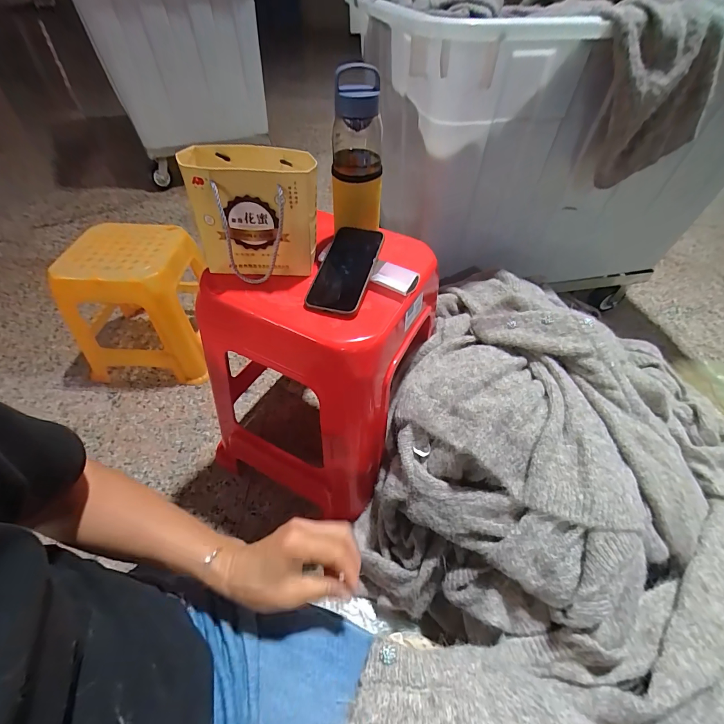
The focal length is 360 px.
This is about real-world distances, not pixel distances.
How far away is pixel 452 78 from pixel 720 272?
4.790 feet

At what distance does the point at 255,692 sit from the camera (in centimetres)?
31.7

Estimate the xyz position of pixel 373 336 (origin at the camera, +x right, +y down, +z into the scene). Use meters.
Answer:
(0.015, -0.033, 0.466)

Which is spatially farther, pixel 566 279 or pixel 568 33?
pixel 566 279

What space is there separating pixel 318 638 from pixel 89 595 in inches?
8.17

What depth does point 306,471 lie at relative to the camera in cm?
67.4

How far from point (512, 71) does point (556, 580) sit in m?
0.770

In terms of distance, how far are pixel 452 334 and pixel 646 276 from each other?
0.803m

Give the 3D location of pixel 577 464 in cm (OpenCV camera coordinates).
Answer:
(30.8, 14.7, 51.3)

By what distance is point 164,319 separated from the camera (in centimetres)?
83.8

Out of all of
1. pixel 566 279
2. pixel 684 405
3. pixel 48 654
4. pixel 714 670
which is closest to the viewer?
pixel 48 654

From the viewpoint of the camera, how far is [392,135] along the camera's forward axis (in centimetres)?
82.7

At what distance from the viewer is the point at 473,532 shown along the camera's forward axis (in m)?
0.528

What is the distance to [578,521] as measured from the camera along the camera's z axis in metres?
0.485

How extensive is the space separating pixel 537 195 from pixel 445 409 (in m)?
0.541

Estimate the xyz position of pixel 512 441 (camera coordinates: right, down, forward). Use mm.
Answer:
(210, 111, 499)

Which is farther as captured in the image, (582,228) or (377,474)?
(582,228)

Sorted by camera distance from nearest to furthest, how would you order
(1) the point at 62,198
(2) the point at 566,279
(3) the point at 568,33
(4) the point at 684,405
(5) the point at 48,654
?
(5) the point at 48,654, (3) the point at 568,33, (4) the point at 684,405, (2) the point at 566,279, (1) the point at 62,198

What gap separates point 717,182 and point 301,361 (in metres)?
1.063

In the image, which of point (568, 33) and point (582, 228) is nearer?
point (568, 33)

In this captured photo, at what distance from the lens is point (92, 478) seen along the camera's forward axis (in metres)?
0.348

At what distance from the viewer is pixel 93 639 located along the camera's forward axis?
0.858ft

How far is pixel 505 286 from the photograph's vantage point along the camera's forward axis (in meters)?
0.716
